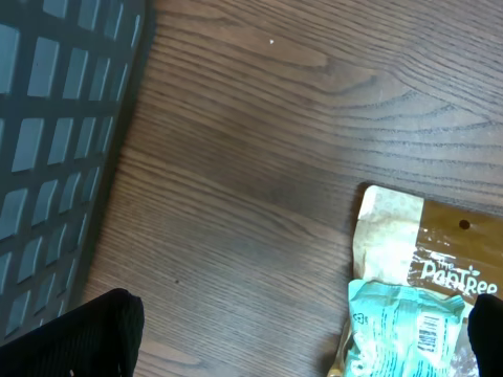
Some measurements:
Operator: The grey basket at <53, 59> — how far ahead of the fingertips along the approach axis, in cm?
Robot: 9.1 centimetres
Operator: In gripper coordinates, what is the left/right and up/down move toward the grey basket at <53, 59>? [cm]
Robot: left: 11.1 centimetres, then up: 5.8 centimetres
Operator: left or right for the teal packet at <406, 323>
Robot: right
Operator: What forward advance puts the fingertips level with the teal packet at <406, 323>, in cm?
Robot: 10.1 centimetres
